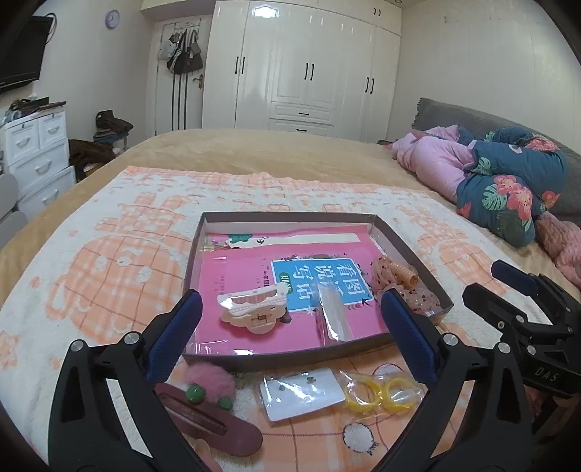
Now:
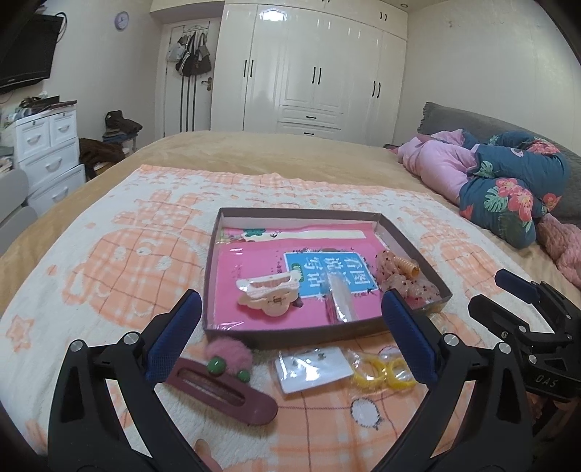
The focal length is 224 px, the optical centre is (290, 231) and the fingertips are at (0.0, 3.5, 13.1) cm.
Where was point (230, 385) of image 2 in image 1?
[210, 414]
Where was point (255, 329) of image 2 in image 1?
[238, 349]
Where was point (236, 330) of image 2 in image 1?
[218, 352]
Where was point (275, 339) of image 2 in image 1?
[260, 360]
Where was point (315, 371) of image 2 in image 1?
[304, 396]
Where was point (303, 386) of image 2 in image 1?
[290, 413]
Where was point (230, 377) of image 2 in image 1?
[210, 406]
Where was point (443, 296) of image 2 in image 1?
[444, 307]
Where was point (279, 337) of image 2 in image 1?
[263, 361]
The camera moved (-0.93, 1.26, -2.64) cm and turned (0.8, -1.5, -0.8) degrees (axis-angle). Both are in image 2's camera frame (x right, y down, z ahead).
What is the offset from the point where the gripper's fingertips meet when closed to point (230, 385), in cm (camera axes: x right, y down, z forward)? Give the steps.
In image 1: (210, 414)
Lens distortion: too large to triangulate
Depth ≈ 13.8 cm
Right of the camera ≈ -4.6 cm
Down from the camera ≈ 11.9 cm
From the fingertips = (right, down, depth) − fingertips = (-4.6, 11.9, 13.8) − (0.0, 3.5, 13.1) = (-4.6, 8.4, 0.7) cm
Would the fingertips close on that exact spot? no
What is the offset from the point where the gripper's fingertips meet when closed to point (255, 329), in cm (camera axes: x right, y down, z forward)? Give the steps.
In image 1: (238, 349)
Lens distortion: too large to triangulate
Depth ≈ 21.6 cm
Right of the camera ≈ -3.6 cm
Down from the camera ≈ 10.2 cm
From the fingertips = (right, down, depth) − fingertips = (-3.6, 10.2, 21.6) − (0.0, 3.5, 13.1) = (-3.6, 6.7, 8.5) cm
Would the fingertips close on that exact spot? no
